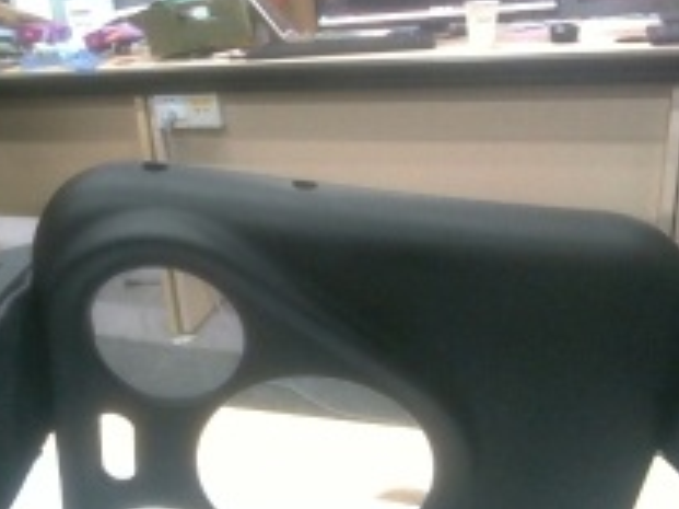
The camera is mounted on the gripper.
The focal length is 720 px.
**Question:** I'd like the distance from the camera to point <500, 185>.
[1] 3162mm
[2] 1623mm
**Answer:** 2

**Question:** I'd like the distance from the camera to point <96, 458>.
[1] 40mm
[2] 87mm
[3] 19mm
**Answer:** 2

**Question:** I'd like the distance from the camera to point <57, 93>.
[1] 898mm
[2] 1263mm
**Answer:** 2

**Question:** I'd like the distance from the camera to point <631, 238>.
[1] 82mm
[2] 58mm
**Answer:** 1

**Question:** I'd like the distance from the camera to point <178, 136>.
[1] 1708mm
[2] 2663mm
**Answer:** 1

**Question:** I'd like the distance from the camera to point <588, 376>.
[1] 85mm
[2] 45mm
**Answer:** 1

